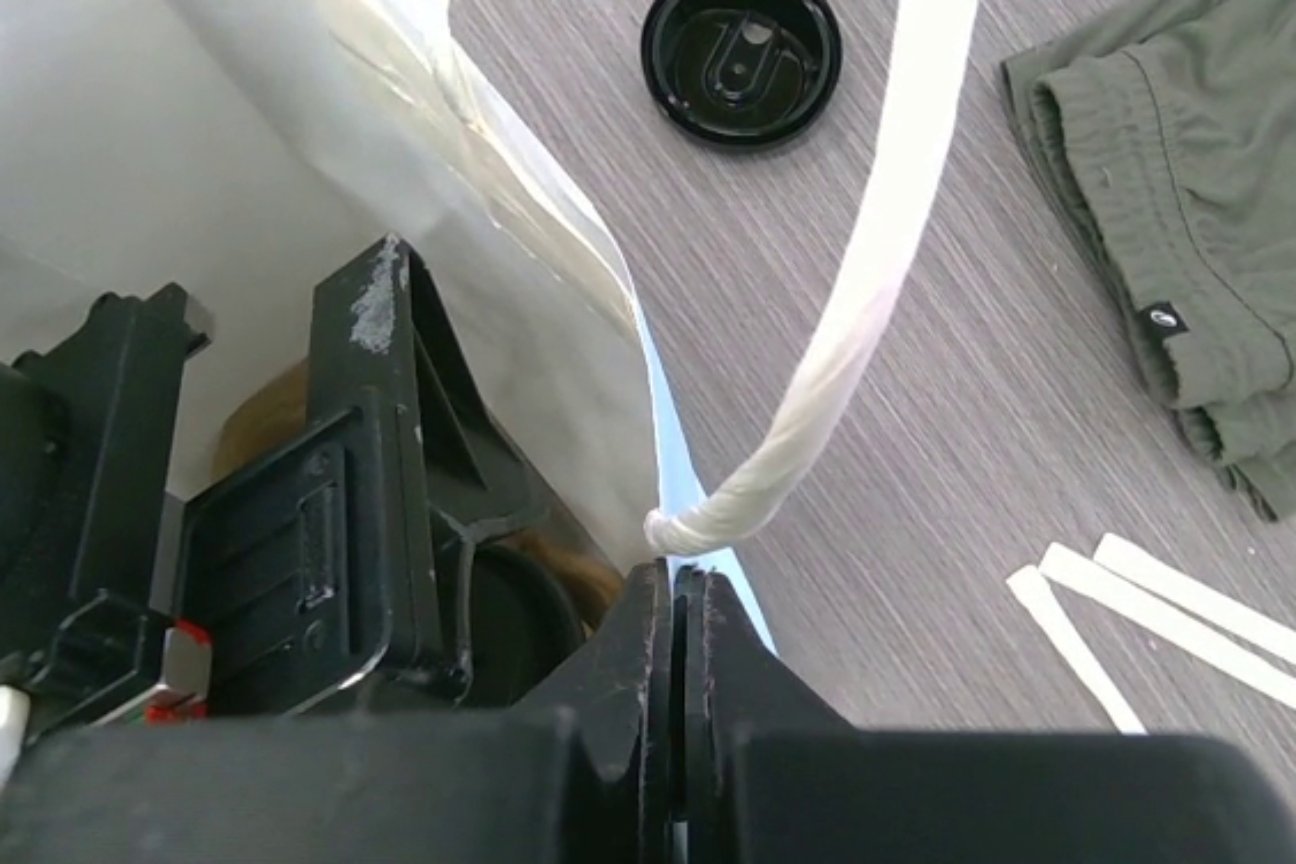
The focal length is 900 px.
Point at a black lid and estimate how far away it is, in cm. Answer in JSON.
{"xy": [741, 37], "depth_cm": 41.4}
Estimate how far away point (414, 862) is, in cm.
3.5
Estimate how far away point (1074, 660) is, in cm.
38.4
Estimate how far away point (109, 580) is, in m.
0.120
